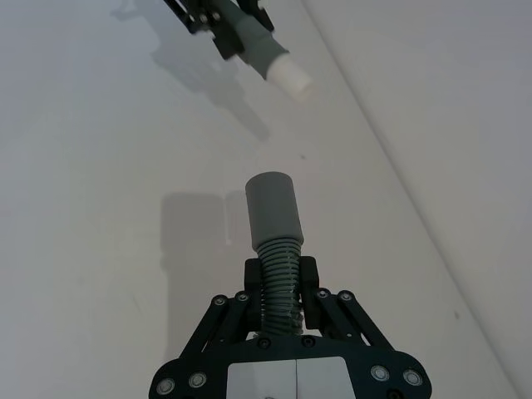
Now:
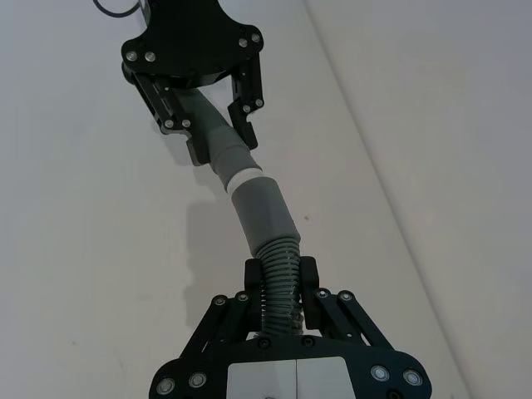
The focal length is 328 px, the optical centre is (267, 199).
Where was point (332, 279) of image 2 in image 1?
[340, 211]
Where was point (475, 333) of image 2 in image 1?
[478, 254]
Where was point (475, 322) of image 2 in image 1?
[478, 243]
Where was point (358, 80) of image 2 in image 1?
[342, 18]
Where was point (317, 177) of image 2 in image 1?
[312, 116]
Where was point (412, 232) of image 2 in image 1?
[409, 166]
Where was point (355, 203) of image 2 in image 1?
[352, 140]
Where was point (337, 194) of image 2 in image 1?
[334, 132]
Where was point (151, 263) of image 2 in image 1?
[160, 201]
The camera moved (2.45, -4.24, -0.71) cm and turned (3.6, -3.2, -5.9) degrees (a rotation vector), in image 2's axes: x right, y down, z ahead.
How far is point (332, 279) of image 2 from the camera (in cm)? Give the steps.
In image 1: (340, 211)
Lens distortion: small
Corrected for the turn = (340, 211) rotated by (-3.6, 3.2, 5.9) degrees = (357, 241)
Parallax in y = 241 − 279 = -38 px
Pixels from centre = 241 − 199 = 42 px
Depth = (focal length × move down − pixels from centre × move ahead) / parallax = (328 × (-4.24) − 42 × (-0.71)) / (-38) = (-1390.72 − (-29.82)) / (-38) = -1360.9 / (-38) = 35.8 cm
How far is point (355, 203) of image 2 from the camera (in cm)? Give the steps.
In image 1: (352, 140)
Lens distortion: small
Corrected for the turn = (352, 140) rotated by (-3.6, 3.2, 5.9) degrees = (376, 170)
Parallax in y = 170 − 203 = -33 px
Pixels from centre = 170 − 199 = -29 px
Depth = (focal length × move down − pixels from centre × move ahead) / parallax = (328 × (-4.24) − (-29) × (-0.71)) / (-33) = (-1390.72 − 20.59) / (-33) = -1411.31 / (-33) = 42.8 cm
